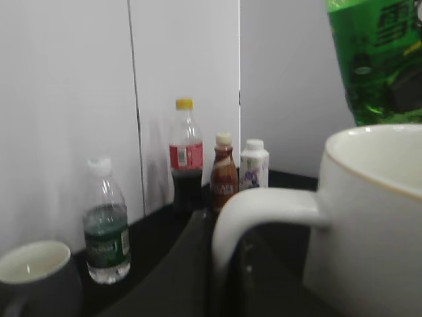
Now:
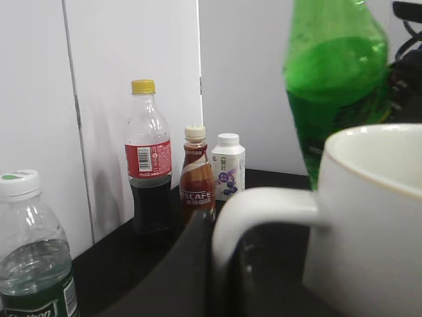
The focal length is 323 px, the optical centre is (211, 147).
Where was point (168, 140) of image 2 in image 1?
[200, 144]
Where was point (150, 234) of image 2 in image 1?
[184, 212]
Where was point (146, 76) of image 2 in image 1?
[191, 92]
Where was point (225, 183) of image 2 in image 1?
[250, 180]
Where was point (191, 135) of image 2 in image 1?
[220, 141]
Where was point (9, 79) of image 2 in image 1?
[96, 98]
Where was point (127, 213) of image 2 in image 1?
[170, 197]
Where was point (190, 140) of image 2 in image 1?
[219, 145]
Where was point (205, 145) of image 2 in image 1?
[231, 149]
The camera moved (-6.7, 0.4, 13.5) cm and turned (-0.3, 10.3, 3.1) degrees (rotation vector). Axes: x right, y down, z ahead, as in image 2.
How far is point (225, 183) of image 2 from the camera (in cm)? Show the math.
Same point in image 1: (250, 180)
Lens distortion: small
Corrected for the turn = (250, 180) rotated by (0.3, -10.3, -3.1) degrees = (193, 178)
Shift in x = 193 - 225 = -32 px
Pixels from centre = 193 - 211 = -18 px
Depth = (focal length × move right - pixels from centre × move ahead) / shift = (323 × (-6.7) - (-18) × 13.5) / (-32) = (-2164.1 - (-243)) / (-32) = -1921.1 / (-32) = 60.0 cm
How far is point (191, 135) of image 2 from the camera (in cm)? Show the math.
Same point in image 1: (220, 141)
Lens distortion: small
Corrected for the turn = (220, 141) rotated by (0.3, -10.3, -3.1) degrees = (161, 140)
Shift in x = 161 - 191 = -30 px
Pixels from centre = 161 - 211 = -50 px
Depth = (focal length × move right - pixels from centre × move ahead) / shift = (323 × (-6.7) - (-50) × 13.5) / (-30) = (-2164.1 - (-675)) / (-30) = -1489.1 / (-30) = 49.6 cm
